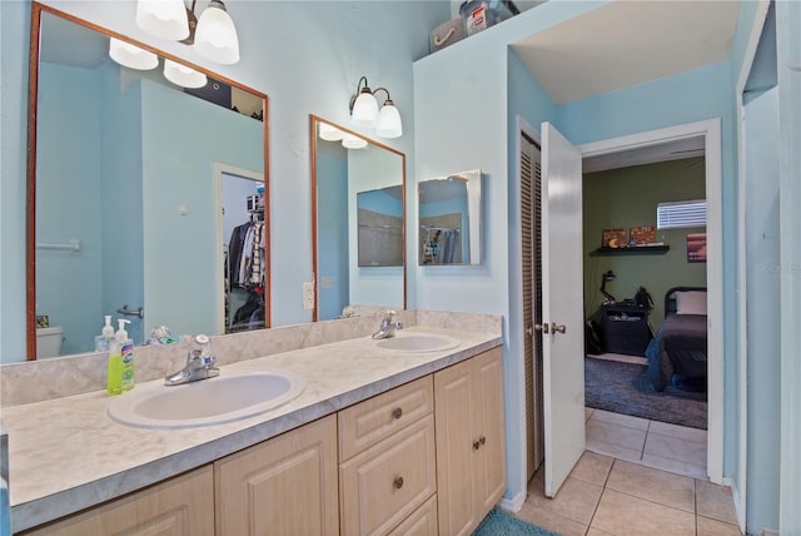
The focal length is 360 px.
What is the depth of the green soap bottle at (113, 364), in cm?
99.7
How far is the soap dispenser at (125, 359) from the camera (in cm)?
102.2
